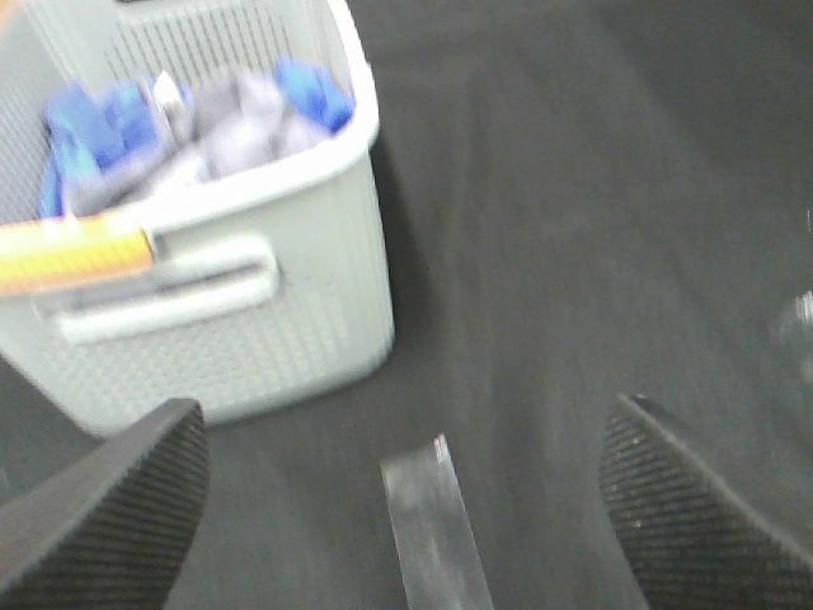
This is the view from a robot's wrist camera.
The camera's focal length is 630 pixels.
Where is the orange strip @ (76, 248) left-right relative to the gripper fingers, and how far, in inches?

5.6 inches left

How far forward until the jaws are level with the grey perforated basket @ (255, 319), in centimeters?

About 22.6 centimeters

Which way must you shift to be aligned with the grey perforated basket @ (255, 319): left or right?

Left

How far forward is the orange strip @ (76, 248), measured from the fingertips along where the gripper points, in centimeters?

About 16.7 centimeters

